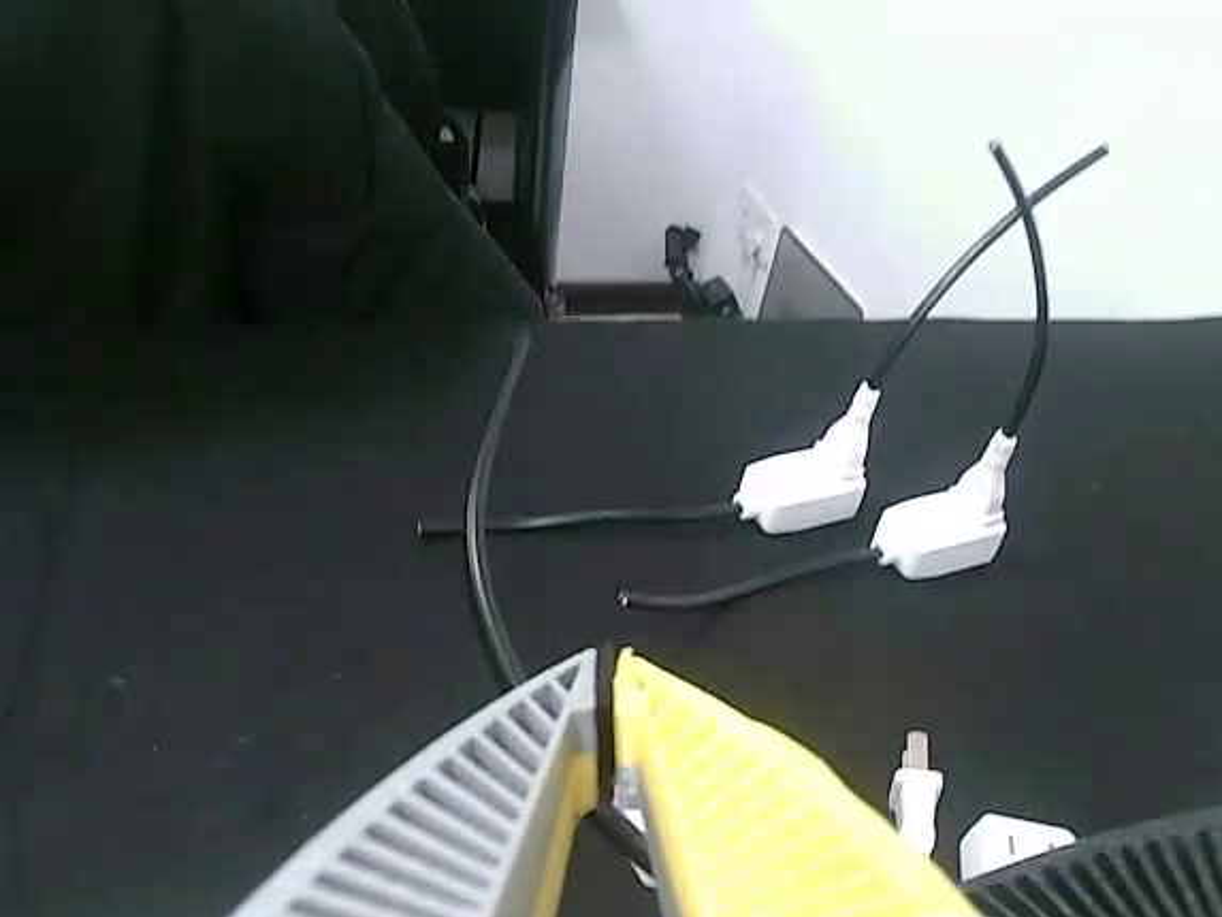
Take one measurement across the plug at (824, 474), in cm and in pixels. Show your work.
Real span ≈ 3.5 cm
Opposite edges: (806, 449), (853, 515)
Span in the image = √((853 − 806)² + (515 − 449)²) = 81 px
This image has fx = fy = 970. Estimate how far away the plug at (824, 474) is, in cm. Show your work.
Depth = focal length × real span ÷ span in the image = 970 × 3.5 ÷ 81 = 41.9 cm
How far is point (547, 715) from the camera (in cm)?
11.2
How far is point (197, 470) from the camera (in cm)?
37.9
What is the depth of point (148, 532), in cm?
35.2
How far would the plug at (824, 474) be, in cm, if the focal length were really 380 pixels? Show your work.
Depth = focal length × real span ÷ span in the image = 380 × 3.5 ÷ 81 = 16.4 cm
